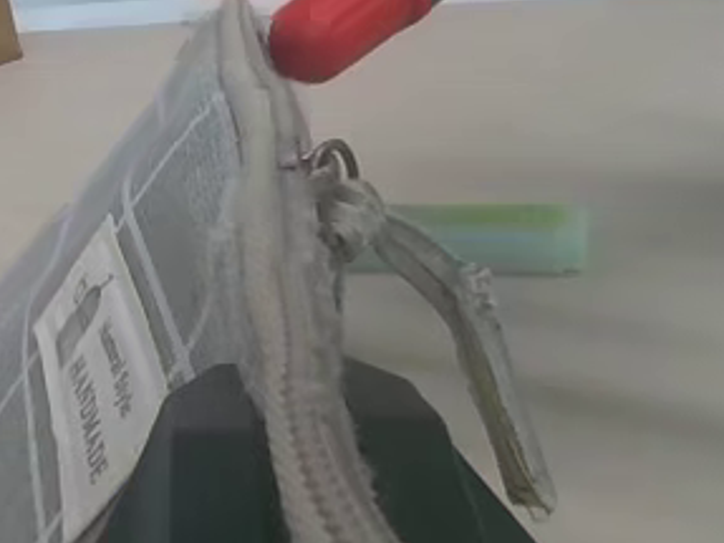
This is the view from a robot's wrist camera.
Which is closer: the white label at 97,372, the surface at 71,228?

white label at 97,372

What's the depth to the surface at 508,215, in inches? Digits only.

12

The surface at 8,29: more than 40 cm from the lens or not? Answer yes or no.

Yes

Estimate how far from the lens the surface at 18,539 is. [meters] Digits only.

0.14

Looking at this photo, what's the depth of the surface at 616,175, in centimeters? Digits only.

35

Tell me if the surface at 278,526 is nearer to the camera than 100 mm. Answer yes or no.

Yes

